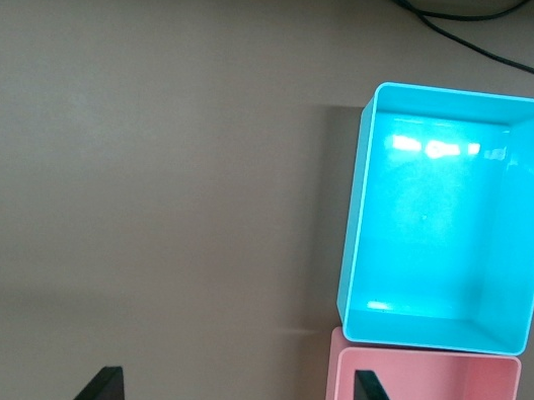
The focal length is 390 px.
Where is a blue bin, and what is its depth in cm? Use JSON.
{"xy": [458, 172], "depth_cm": 58.1}
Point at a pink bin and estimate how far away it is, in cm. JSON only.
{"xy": [462, 391], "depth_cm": 62.2}
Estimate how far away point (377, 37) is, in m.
0.55
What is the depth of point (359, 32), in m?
0.55
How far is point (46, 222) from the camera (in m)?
0.58
